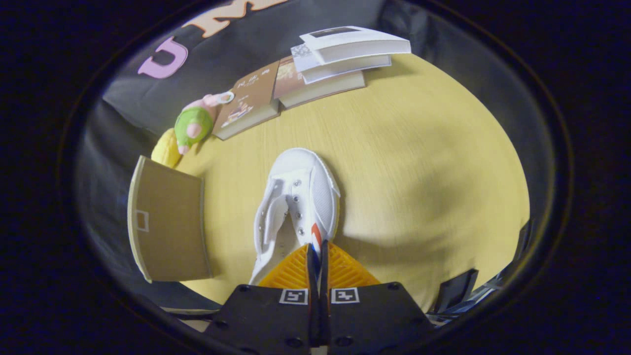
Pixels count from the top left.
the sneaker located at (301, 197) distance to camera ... 6.8 in
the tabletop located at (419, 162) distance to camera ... 6.7 in
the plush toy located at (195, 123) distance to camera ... 11.2 in
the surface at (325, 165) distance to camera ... 6.9 in
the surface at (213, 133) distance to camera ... 11.6 in
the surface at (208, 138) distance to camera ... 14.3 in
